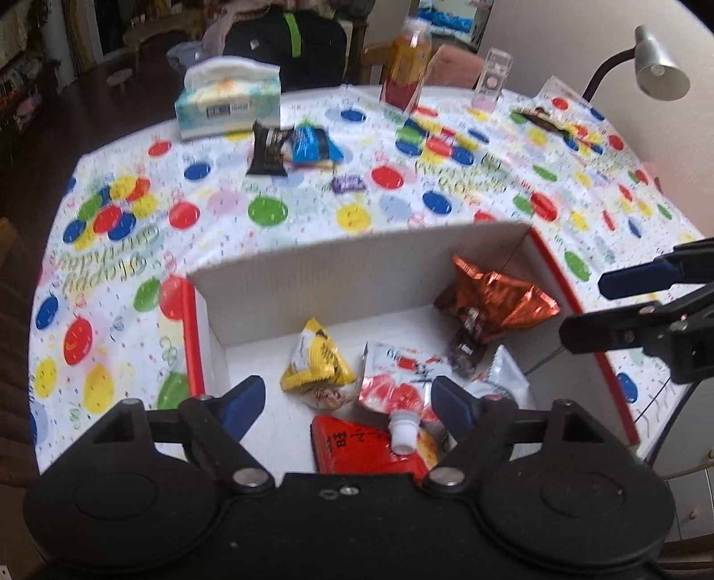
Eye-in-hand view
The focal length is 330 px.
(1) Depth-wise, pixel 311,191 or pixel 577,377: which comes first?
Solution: pixel 577,377
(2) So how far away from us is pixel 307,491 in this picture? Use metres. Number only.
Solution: 0.057
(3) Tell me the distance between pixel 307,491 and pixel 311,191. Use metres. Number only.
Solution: 0.379
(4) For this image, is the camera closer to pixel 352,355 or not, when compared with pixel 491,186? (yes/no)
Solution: Yes
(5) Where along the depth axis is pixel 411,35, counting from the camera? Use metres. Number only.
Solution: 0.398
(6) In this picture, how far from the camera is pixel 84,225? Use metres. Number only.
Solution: 0.330
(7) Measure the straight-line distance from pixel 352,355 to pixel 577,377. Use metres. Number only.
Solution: 0.198
